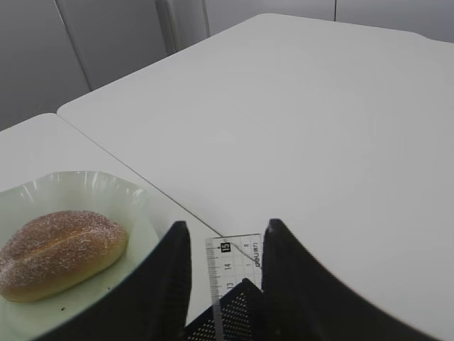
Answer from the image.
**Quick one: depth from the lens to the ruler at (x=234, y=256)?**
179 mm

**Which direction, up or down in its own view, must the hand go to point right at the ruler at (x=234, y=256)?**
down

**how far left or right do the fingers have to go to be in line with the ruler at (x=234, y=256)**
5 mm right

